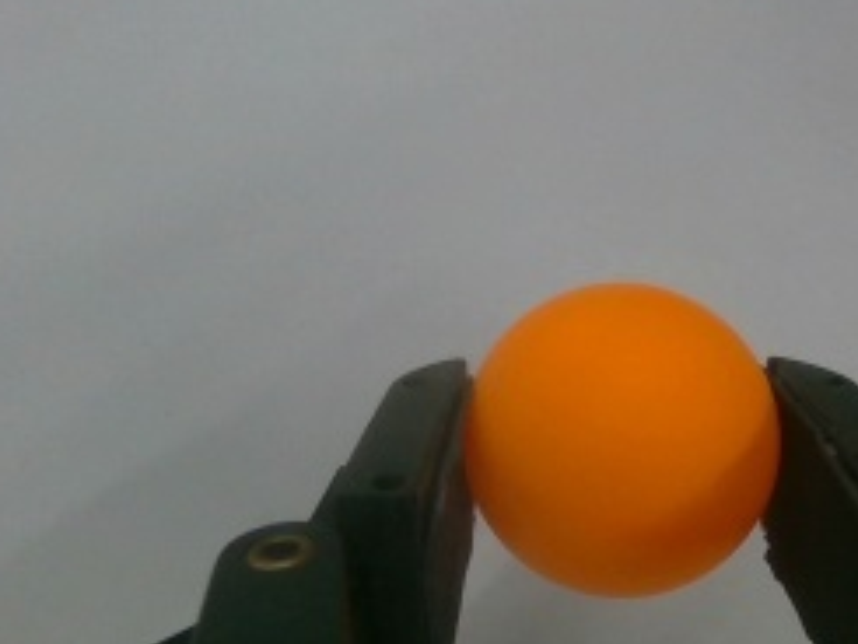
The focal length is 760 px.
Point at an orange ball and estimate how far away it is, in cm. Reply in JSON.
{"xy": [621, 428], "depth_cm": 7.0}
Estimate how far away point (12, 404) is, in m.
0.151
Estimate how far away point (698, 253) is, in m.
0.211
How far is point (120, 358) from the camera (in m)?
0.161
